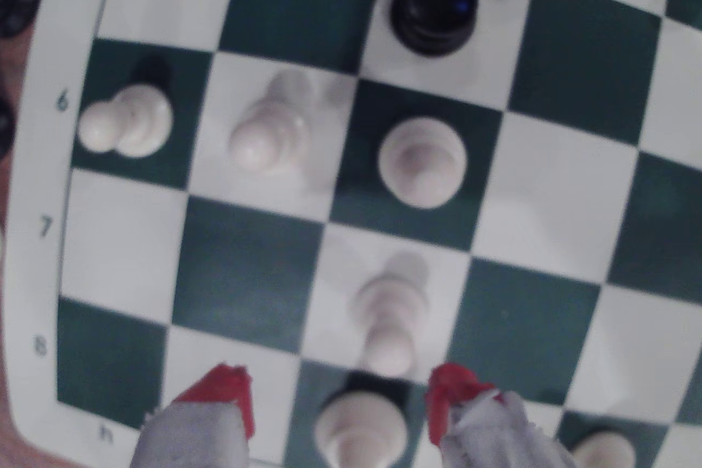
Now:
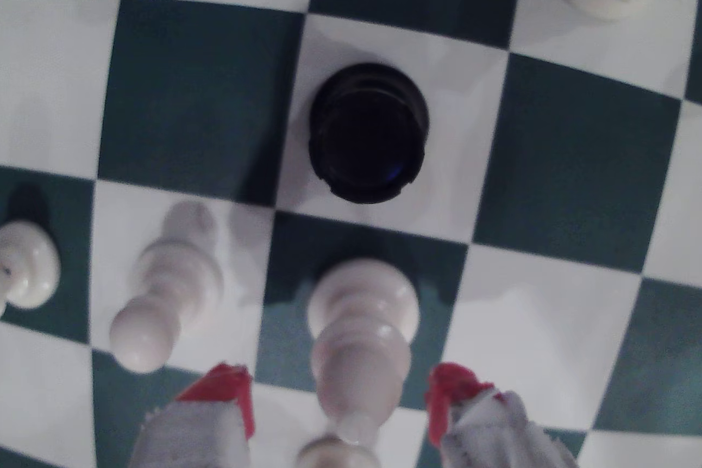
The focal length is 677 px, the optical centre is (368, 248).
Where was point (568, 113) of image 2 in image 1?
[577, 20]
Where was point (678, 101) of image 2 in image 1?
[660, 18]
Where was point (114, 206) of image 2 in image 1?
[229, 73]
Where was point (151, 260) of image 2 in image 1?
[256, 111]
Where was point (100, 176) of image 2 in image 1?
[220, 49]
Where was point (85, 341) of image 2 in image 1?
[183, 188]
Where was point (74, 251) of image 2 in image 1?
[186, 110]
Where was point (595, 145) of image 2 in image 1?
[598, 44]
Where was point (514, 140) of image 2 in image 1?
[538, 36]
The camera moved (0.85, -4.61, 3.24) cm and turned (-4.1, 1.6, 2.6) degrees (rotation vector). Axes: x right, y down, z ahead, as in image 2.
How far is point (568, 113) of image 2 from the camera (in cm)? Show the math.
In image 1: (577, 20)
Lens distortion: too large to triangulate
Depth by eye ≈ 11.9 cm
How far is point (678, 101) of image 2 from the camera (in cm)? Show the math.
In image 1: (660, 18)
Lens distortion: too large to triangulate
Depth by eye ≈ 11.7 cm
